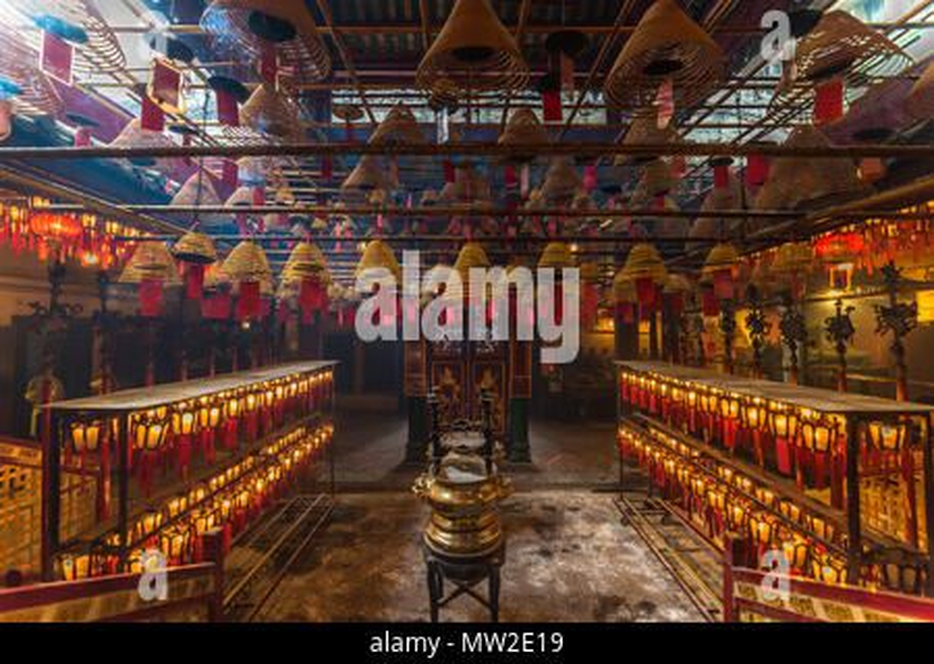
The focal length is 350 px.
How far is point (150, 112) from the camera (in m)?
2.72
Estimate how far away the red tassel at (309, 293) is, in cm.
445.7
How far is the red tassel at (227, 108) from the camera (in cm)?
277.0
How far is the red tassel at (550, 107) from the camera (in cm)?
322.0
